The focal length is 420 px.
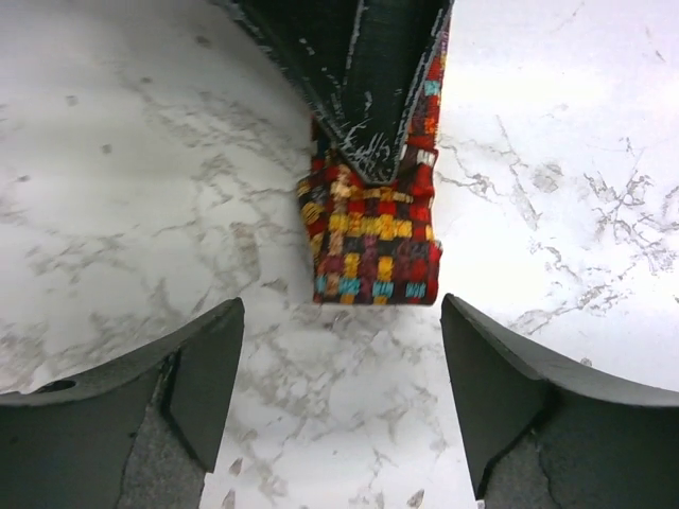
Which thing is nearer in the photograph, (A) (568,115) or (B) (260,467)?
(A) (568,115)

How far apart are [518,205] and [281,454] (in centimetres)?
16.0

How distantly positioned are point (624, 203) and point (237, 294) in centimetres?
17.8

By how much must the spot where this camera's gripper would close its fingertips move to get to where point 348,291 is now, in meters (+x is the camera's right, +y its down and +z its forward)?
(0.003, -0.006, 0.001)

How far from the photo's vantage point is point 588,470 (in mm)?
61

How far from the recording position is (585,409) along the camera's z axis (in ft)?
0.199

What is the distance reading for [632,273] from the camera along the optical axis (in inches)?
7.50

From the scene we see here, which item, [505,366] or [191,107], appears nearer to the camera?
[505,366]

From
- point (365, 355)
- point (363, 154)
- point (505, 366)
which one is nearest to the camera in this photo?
point (505, 366)

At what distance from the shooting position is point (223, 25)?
0.166 m

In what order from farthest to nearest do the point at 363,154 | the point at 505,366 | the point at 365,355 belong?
the point at 365,355 > the point at 363,154 > the point at 505,366

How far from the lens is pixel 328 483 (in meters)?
0.202

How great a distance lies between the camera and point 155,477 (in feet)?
0.265

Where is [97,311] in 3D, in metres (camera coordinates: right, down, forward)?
(-0.111, 0.025, 0.184)

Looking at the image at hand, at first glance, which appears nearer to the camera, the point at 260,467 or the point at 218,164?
the point at 218,164

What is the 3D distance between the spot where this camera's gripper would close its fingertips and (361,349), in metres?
0.049

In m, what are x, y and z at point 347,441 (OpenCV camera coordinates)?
(0.001, 0.089, 0.199)

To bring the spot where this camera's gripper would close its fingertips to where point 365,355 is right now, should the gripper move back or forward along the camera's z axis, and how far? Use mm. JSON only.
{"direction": "forward", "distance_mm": 43}

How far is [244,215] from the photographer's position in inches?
7.06

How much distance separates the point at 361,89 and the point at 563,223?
0.113m

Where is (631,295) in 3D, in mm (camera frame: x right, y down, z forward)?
(133, 18, 192)

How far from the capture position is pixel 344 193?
0.154m

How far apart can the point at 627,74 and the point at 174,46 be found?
0.622ft

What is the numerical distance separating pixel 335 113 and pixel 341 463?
6.33 inches

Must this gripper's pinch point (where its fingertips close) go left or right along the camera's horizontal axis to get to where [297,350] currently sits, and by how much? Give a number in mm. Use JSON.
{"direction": "left", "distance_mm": 20}

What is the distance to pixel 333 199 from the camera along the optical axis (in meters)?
0.152

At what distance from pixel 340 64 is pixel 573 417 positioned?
0.113m
